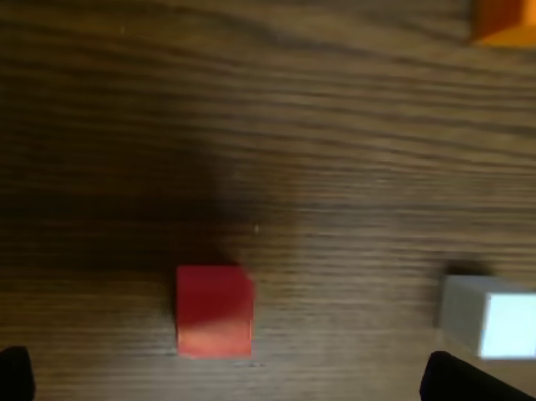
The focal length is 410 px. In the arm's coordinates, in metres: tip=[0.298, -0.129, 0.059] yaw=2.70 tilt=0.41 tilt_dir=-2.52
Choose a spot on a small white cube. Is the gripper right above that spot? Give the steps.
Small white cube: at (494, 317)
Spot straight below the gripper: (205, 316)
Error right in the picture ≈ 0.111 m
Error up in the picture ≈ -0.006 m
Picture right, in the arm's axes = (cos(yaw), sin(yaw)) = (cos(2.70), sin(2.70)) = (-0.904, 0.427)
Picture up, in the arm's axes = (-sin(yaw), cos(yaw)) = (-0.427, -0.904)
Move = error right × picture right + error up × picture up = 0.111 × (-0.904, 0.427) + (-0.006) × (-0.427, -0.904) = (-0.098, 0.053) m
New position = tip + move = (0.298, -0.129) + (-0.098, 0.053) = (0.200, -0.076) m
Length of the move = √((-0.098)² + 0.053²) = 0.111 m
Lined up (within 0.02 m)? 0.111 ≥ 0.02, so no
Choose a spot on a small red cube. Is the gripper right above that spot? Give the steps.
Small red cube: at (215, 310)
Spot straight below the gripper: (205, 316)
Error right in the picture ≈ 0.003 m
Error up in the picture ≈ 0.003 m
Picture right, in the arm's axes = (cos(yaw), sin(yaw)) = (cos(2.70), sin(2.70)) = (-0.904, 0.427)
Picture up, in the arm's axes = (-sin(yaw), cos(yaw)) = (-0.427, -0.904)
Move = error right × picture right + error up × picture up = 0.003 × (-0.904, 0.427) + 0.003 × (-0.427, -0.904) = (-0.004, -0.001) m
New position = tip + move = (0.298, -0.129) + (-0.004, -0.001) = (0.294, -0.130) m
Length of the move = √((-0.004)² + (-0.001)²) = 0.004 m
Lined up (within 0.02 m)? 0.004 < 0.02, so yes
